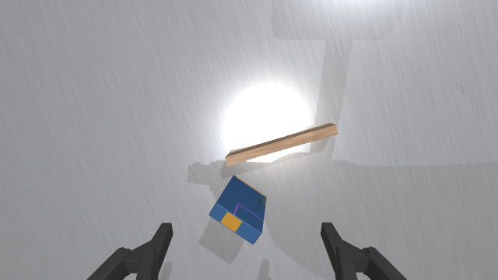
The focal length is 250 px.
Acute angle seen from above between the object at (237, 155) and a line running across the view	18°
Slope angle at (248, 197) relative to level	90°
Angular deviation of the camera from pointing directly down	11°
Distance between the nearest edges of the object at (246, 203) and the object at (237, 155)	16 millimetres
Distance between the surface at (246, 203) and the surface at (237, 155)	47 millimetres
